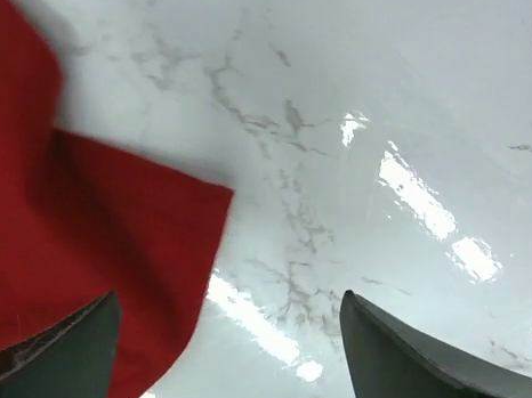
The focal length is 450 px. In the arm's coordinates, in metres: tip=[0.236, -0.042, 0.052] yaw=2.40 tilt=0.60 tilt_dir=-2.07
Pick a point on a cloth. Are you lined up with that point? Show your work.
Cloth: pixel (9, 219)
Going straight down, the gripper lands at: (245, 263)
Gap right in the image ≈ -0.103 m
Gap up in the image ≈ 0.019 m
Image right, in the arm's axes = (cos(yaw), sin(yaw)) = (cos(2.40), sin(2.40)) = (-0.737, 0.675)
Image up, in the arm's axes = (-sin(yaw), cos(yaw)) = (-0.675, -0.737)
Move = gap right · image right + gap up · image up = -0.103 · (-0.737, 0.675) + 0.019 · (-0.675, -0.737) = (0.063, -0.084) m
Goal = tip + move = (0.236, -0.042) + (0.063, -0.084) = (0.299, -0.126) m
Distance to move = √(0.063² + (-0.084)²) = 0.105 m
Lined up (within 0.02 m)? 0.105 ≥ 0.02, so no
